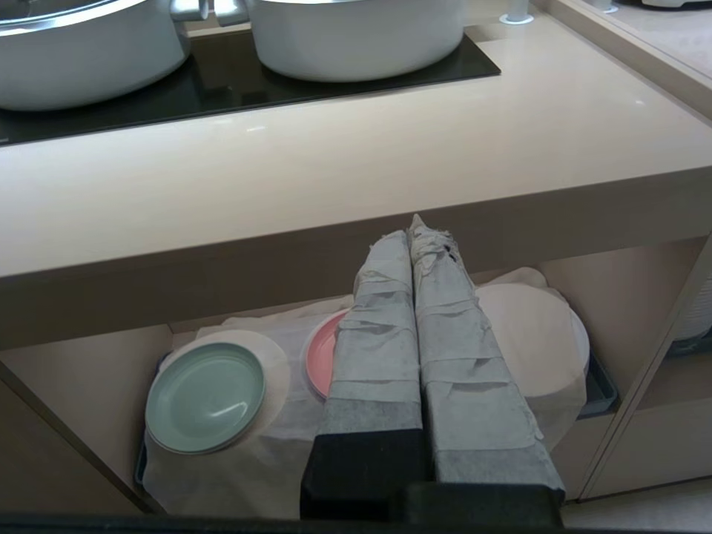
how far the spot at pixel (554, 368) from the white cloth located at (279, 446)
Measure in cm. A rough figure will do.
about 46 centimetres
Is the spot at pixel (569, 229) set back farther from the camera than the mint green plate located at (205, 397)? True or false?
false
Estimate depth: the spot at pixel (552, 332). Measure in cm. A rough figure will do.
about 81 centimetres
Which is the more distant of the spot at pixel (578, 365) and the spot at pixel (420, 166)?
the spot at pixel (578, 365)
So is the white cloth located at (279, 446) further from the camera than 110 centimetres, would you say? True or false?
false
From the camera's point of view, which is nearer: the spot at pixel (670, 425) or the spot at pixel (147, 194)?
the spot at pixel (147, 194)
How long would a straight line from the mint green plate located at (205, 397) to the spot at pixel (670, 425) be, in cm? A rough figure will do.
about 83 centimetres
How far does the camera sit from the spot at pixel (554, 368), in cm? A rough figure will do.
about 76 centimetres
